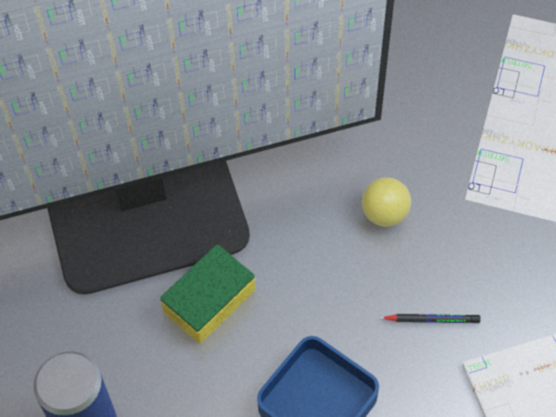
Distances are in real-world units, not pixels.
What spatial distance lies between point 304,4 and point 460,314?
395 millimetres

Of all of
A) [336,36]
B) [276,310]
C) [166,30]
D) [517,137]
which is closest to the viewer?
[166,30]

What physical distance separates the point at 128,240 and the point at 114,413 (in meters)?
0.218

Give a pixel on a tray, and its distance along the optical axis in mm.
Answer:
(318, 384), 1212 mm

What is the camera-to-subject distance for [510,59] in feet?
4.719

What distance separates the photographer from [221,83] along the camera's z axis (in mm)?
1154

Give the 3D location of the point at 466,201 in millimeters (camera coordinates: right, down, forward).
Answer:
(224, -9, 1331)

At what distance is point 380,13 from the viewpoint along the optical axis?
1.137 metres

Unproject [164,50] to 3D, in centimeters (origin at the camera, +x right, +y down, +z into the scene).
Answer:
(-11.0, -15.2, 108.4)

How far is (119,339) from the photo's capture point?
1246 millimetres

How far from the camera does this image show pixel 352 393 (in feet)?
3.958

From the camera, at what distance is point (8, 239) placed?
51.71 inches

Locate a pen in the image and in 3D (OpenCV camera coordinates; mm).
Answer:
(433, 318), at (173, 122, 1243)

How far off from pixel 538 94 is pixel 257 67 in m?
0.434

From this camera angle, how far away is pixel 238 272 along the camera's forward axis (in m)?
1.245

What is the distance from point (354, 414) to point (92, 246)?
0.359 m

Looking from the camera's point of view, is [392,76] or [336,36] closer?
[336,36]

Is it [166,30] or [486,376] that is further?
[486,376]

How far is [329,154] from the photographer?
1.368m
